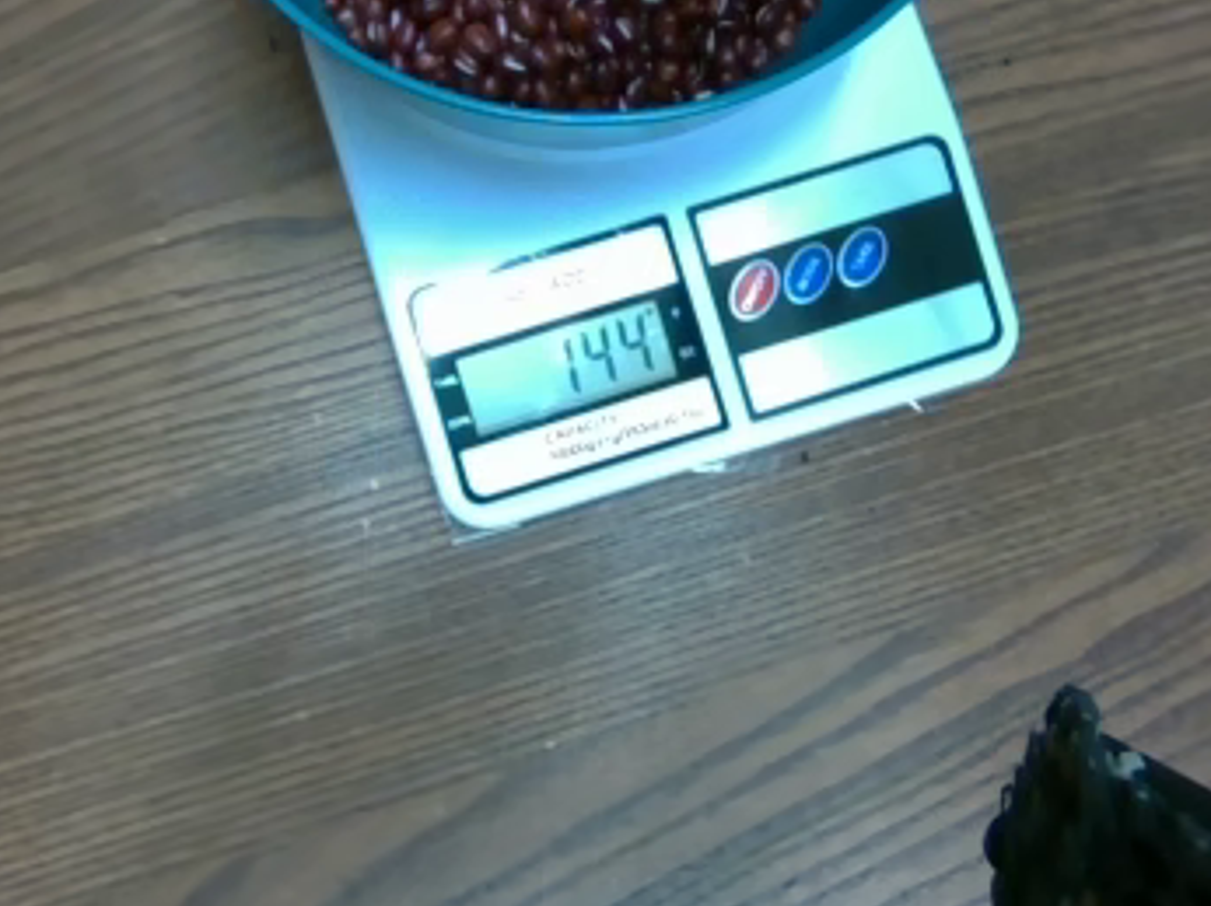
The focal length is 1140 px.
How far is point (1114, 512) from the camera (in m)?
0.29
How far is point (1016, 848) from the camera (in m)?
0.10
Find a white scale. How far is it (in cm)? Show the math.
Pixel: (715, 288)
Edge pixels: (381, 294), (956, 127)
Span in pixels = sqrt((956 - 381)**2 + (294 - 127)**2) = 599 px
Real span ~ 15.1 cm
Distance = focal length * real span / span in pixels = 1140 * 15.1 / 599 = 28.7 cm
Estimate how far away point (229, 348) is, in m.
0.30
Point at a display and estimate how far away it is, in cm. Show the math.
Pixel: (593, 358)
Edge pixels: (469, 399), (666, 336)
Span in pixels = sqrt((666 - 469)**2 + (399 - 336)**2) = 207 px
Real span ~ 5.1 cm
Distance = focal length * real span / span in pixels = 1140 * 5.1 / 207 = 28.1 cm
